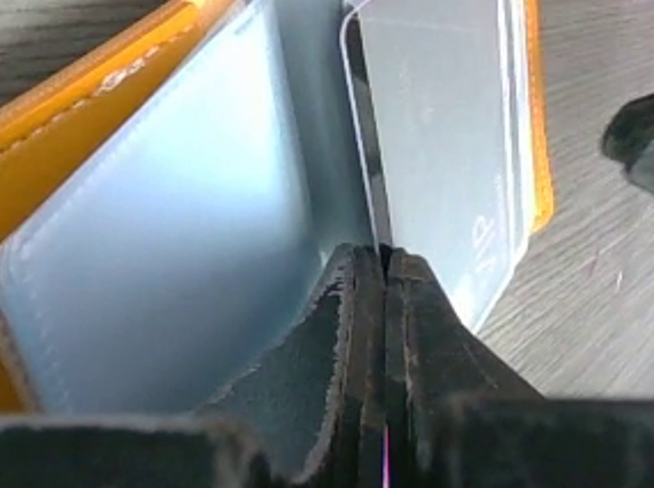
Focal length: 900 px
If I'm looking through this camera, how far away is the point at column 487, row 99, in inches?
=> 6.7in
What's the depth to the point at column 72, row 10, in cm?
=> 11.0cm
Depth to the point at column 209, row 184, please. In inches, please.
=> 4.7in
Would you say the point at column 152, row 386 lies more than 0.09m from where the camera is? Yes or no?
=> yes
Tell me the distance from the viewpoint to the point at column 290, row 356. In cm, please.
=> 9.9cm
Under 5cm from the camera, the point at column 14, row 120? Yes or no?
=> no
